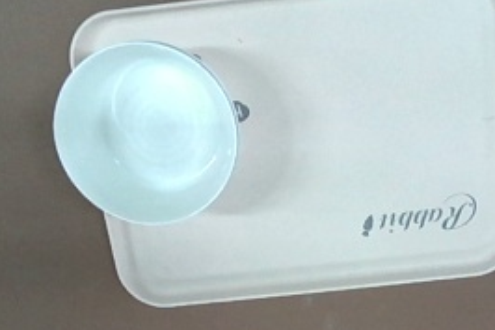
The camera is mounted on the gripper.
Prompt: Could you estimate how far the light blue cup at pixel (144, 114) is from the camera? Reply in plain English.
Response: Along the camera's viewing axis, the light blue cup at pixel (144, 114) is 505 mm out.

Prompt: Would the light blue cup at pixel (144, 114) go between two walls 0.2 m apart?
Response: yes

